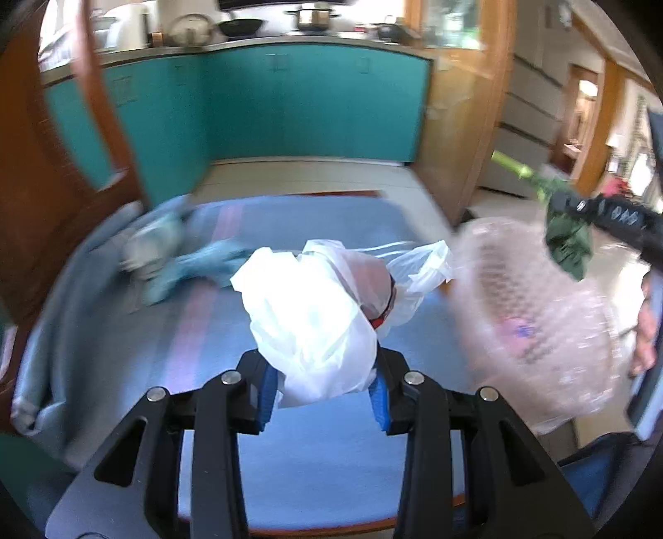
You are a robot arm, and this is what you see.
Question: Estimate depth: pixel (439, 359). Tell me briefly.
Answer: 0.202m.

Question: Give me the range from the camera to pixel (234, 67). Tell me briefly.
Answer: Approximately 1.014m.

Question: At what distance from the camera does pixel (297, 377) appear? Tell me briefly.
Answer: 0.084m, roughly.

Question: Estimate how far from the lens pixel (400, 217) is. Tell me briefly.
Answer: About 0.352m.

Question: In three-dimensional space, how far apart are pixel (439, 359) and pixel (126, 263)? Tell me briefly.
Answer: It comes to 0.351m.

